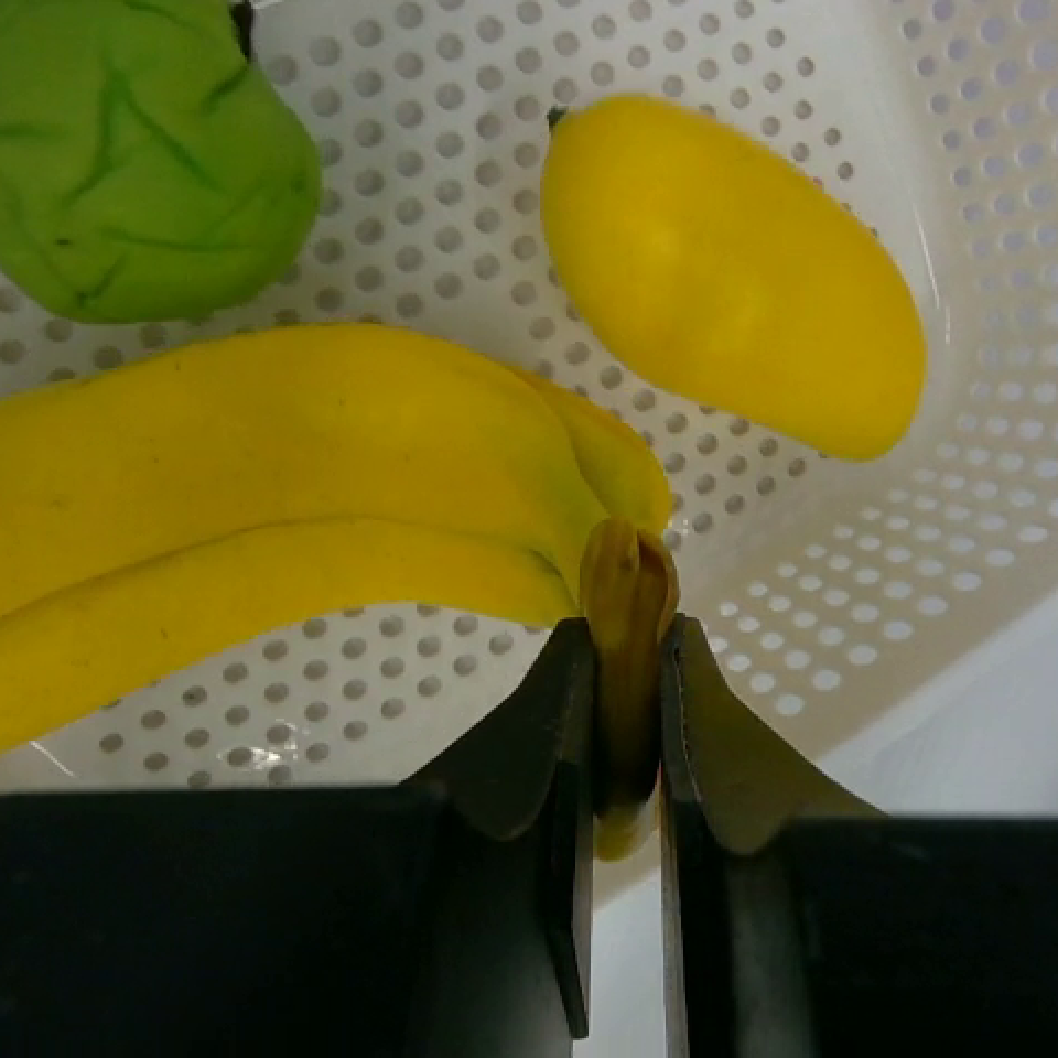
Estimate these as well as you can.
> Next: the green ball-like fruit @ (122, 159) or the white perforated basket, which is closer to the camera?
the green ball-like fruit
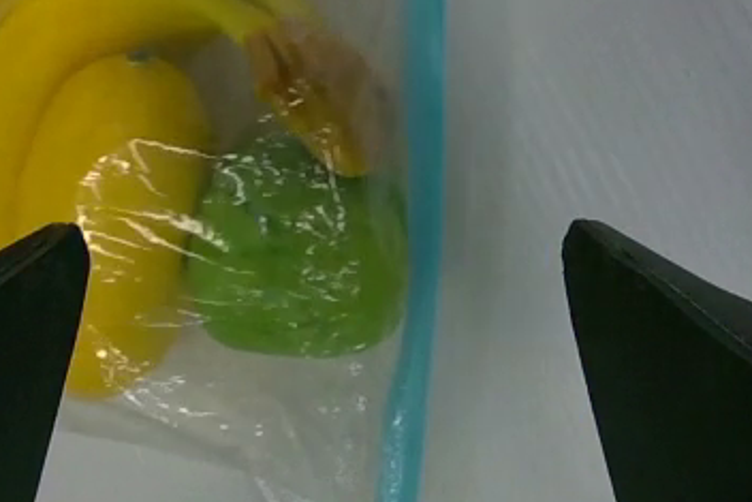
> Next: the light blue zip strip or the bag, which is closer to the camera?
the bag
